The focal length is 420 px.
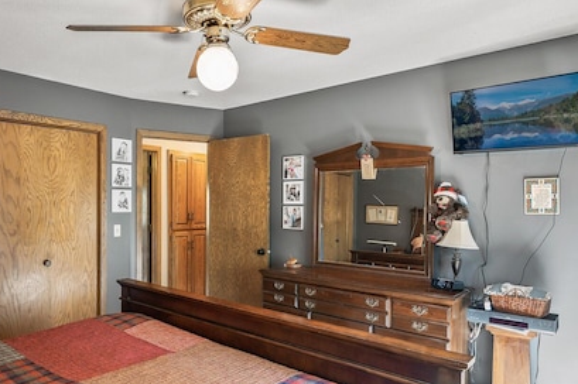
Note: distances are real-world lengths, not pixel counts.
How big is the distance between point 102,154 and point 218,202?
123 cm

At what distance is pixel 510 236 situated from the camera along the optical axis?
2.92 meters

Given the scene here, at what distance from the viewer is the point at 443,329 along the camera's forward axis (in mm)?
2664

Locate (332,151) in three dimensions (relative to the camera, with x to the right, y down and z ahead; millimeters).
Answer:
(344, -333, 3623)

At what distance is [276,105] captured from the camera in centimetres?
407

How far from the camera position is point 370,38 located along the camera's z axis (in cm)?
264

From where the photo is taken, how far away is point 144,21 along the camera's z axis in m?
2.21

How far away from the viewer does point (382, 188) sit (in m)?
3.36

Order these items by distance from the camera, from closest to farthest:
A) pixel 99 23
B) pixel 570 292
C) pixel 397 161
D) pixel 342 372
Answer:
pixel 342 372
pixel 99 23
pixel 570 292
pixel 397 161

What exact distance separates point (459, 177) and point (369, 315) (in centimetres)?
115

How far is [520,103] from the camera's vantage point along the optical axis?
288 centimetres

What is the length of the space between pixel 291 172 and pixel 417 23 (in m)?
1.77

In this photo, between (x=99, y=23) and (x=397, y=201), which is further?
(x=397, y=201)

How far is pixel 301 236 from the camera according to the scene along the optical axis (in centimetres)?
385

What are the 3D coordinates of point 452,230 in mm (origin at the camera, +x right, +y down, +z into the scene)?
(1029, 256, 2871)

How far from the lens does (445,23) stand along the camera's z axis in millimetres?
2485

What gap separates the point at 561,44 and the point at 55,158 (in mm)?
3575

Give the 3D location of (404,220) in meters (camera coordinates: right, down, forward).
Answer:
(0.83, 0.22, 3.26)

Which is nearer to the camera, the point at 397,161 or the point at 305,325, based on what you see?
the point at 305,325

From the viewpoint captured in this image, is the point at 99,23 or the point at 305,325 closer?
the point at 305,325

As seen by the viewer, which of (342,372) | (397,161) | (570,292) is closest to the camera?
(342,372)

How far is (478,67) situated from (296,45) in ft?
5.38

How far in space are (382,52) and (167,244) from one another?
3.58m
